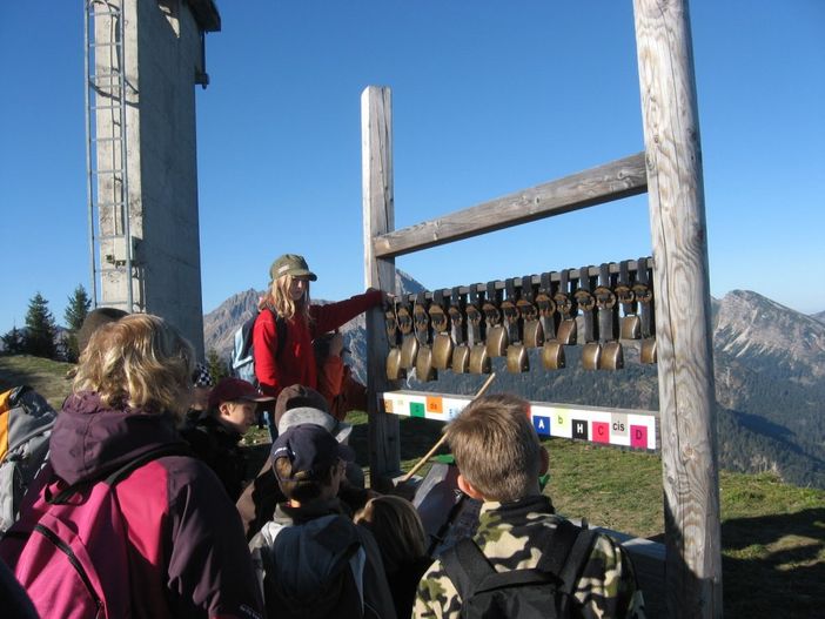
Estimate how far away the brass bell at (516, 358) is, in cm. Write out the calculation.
Endpoints: (517, 343), (517, 373)
Actual size ~ 17.4 cm
Size in pixels = 373 - 343 = 30 px
Focal length ~ 680 px
Depth = focal length * actual size / size in pixels = 680 * 17.4 / 30 = 394.4 cm
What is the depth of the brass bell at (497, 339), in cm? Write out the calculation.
Endpoints: (497, 324), (497, 357)
Actual size ~ 19.6 cm
Size in pixels = 357 - 324 = 33 px
Depth = focal length * actual size / size in pixels = 680 * 19.6 / 33 = 403.9 cm
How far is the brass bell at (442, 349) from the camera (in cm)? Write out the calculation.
Endpoints: (442, 333), (442, 369)
Actual size ~ 24.2 cm
Size in pixels = 369 - 333 = 36 px
Depth = focal length * actual size / size in pixels = 680 * 24.2 / 36 = 457.1 cm
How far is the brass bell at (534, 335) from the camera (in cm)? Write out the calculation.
Endpoints: (533, 319), (533, 348)
Actual size ~ 16.0 cm
Size in pixels = 348 - 319 = 29 px
Depth = focal length * actual size / size in pixels = 680 * 16.0 / 29 = 375.2 cm
